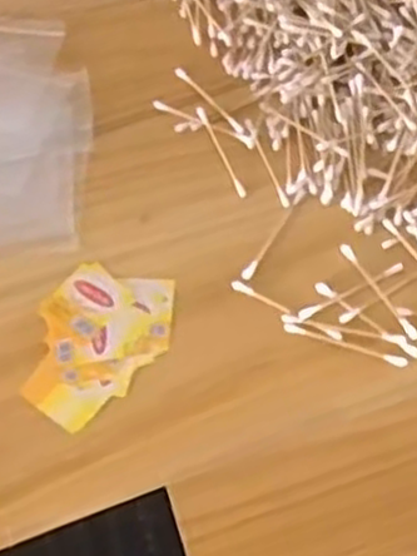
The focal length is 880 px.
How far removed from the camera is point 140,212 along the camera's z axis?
572 millimetres

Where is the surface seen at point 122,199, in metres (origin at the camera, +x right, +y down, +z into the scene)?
(-0.056, -0.051, 0.576)

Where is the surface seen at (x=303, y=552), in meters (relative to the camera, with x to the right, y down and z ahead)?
(0.050, 0.144, 0.469)

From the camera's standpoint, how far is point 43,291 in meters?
0.550

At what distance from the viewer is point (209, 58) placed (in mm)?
617

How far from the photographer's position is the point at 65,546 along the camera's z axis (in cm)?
48.1

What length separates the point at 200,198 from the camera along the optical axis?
0.573 meters

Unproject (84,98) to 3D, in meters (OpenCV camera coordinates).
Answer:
(-0.085, -0.124, 0.609)

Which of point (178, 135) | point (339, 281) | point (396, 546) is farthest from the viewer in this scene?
point (178, 135)

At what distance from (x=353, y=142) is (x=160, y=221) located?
136mm

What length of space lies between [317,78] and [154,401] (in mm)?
241

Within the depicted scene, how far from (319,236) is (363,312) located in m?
0.059

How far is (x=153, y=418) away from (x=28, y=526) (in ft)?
0.280

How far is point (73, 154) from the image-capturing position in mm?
590

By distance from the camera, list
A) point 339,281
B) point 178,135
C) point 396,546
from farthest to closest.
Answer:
point 178,135 → point 339,281 → point 396,546

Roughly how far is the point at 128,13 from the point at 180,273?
0.213m

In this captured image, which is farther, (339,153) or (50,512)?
(339,153)

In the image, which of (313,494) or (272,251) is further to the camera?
(272,251)

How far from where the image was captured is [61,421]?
20.13 inches

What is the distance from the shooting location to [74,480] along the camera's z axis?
49.8 cm

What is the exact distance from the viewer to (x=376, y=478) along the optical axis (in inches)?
18.95

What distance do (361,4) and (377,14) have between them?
1.3 cm

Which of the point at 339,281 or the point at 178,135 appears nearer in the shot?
the point at 339,281
